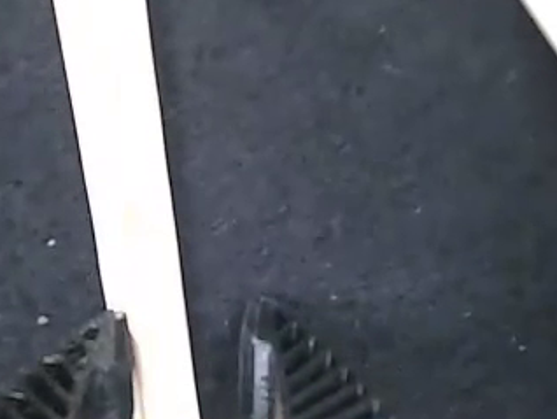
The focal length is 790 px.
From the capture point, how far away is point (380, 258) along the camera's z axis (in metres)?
0.12

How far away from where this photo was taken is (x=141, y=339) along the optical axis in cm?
12.2

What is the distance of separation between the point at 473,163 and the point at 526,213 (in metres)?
0.01

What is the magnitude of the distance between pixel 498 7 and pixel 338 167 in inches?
1.20

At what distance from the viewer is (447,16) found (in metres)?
0.11

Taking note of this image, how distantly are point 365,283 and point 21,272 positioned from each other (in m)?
0.05

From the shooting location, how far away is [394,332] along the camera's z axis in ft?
0.42

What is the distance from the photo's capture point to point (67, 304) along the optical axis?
120 millimetres

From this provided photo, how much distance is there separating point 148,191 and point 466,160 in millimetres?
47

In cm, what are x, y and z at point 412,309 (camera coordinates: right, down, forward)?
(2.1, 1.6, 12.8)

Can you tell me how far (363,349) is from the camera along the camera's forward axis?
0.426 ft

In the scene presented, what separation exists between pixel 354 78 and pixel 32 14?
45 millimetres

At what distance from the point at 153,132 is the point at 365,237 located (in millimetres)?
36

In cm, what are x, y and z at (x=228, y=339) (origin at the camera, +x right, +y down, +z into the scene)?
(-0.8, 2.1, 12.5)

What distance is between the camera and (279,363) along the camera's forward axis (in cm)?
11.2

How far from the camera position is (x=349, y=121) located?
0.378ft

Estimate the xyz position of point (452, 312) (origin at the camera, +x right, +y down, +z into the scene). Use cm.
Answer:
(2.8, 1.7, 12.9)

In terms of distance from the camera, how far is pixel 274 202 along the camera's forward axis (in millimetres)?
118
